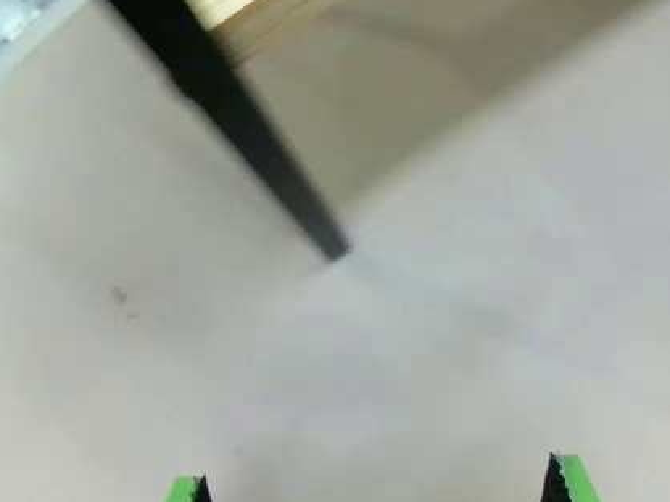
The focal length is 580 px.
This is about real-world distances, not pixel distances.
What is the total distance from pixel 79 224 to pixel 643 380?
270 millimetres

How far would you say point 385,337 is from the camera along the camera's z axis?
9.36 inches

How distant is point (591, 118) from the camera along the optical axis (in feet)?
0.80

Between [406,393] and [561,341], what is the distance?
0.223 feet

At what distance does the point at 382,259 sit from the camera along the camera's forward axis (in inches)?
9.64

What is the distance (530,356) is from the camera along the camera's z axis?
22.8 centimetres

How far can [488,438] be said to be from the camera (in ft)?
0.73

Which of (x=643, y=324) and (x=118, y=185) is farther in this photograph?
(x=118, y=185)

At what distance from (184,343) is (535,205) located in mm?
164

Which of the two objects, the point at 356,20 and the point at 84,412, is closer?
the point at 84,412

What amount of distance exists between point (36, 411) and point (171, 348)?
0.267 ft

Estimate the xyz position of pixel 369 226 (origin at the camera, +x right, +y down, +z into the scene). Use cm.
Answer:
(1.5, -1.1, 24.9)

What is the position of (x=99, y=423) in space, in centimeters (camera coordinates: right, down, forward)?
(-11.0, 7.8, 24.7)

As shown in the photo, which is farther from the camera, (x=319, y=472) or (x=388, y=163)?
(x=388, y=163)

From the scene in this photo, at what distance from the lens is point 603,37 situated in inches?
9.95

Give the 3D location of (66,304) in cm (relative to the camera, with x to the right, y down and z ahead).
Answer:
(-13.0, 2.4, 26.2)

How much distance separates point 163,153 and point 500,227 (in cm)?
15.9

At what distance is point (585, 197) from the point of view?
238 mm

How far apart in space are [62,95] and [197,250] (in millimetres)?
126

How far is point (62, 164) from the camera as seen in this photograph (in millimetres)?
279

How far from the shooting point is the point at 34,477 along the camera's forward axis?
0.806 ft
